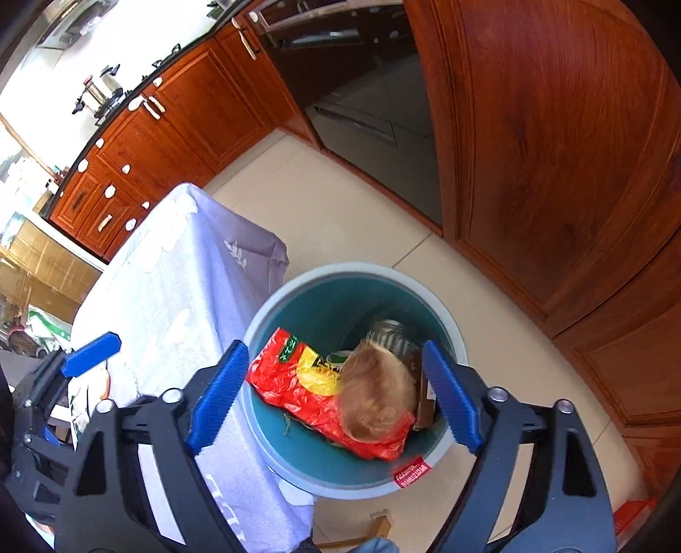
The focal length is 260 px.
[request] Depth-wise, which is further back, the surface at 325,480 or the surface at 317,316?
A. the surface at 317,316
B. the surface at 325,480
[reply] A
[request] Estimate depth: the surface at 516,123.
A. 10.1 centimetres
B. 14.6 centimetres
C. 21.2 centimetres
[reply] C
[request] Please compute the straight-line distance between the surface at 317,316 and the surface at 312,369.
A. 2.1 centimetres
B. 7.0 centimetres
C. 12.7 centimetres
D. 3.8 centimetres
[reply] B
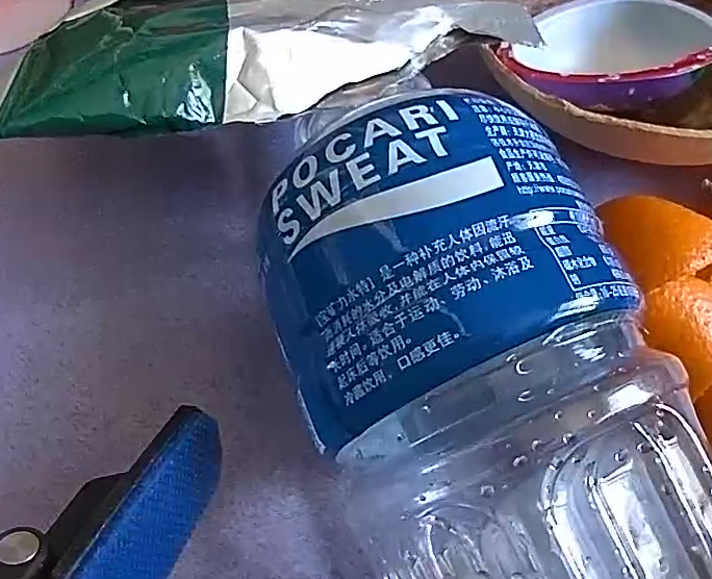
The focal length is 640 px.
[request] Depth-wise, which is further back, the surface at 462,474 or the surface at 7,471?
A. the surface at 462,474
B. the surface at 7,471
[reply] B
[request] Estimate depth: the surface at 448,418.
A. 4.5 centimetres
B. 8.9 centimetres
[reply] B
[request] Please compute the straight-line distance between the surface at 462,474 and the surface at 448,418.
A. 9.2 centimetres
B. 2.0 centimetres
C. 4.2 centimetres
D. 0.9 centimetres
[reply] D
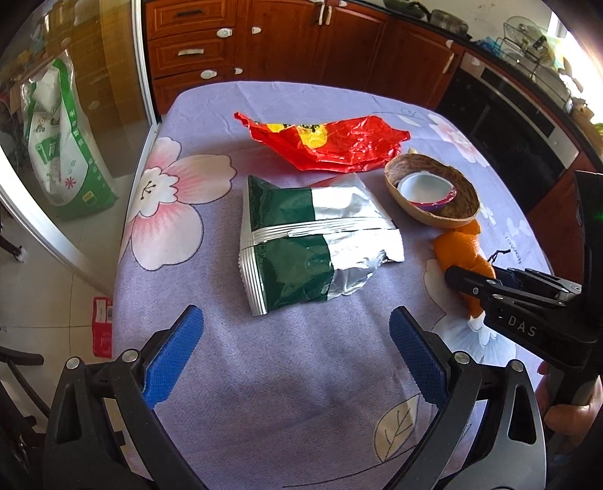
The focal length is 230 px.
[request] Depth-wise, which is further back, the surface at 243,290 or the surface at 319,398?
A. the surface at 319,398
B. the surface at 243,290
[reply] B
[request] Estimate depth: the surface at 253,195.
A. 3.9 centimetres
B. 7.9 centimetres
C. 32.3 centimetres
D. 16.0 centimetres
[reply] D
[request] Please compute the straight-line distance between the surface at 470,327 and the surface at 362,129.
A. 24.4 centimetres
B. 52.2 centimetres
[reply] A
